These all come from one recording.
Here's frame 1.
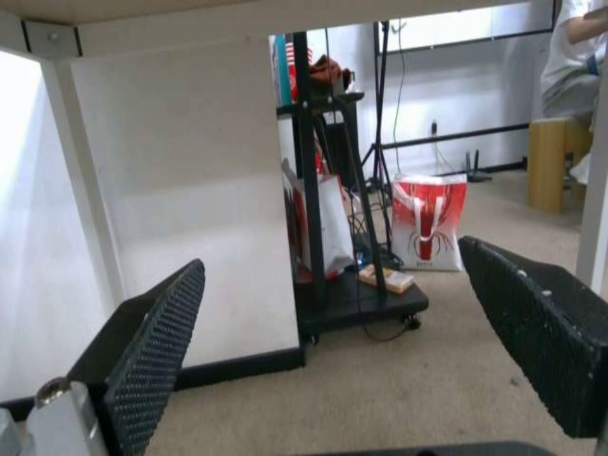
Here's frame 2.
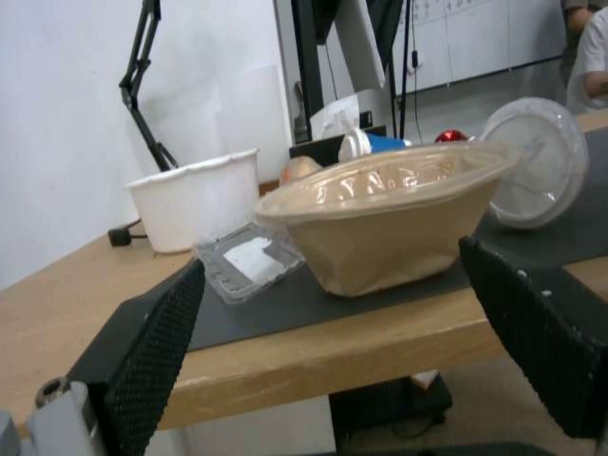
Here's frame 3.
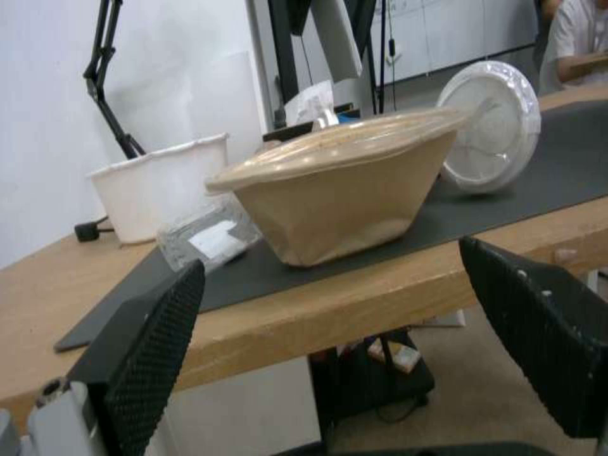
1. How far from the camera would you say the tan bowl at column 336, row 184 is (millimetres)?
192
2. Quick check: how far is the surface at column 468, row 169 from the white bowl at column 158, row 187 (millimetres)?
388
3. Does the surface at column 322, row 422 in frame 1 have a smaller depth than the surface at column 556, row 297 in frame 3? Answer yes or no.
No.
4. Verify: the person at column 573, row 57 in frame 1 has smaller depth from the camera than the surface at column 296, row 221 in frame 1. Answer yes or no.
No.
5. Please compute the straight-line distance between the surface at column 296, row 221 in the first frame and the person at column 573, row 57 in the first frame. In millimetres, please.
1795
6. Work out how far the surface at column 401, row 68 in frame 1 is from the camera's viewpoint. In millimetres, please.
2798
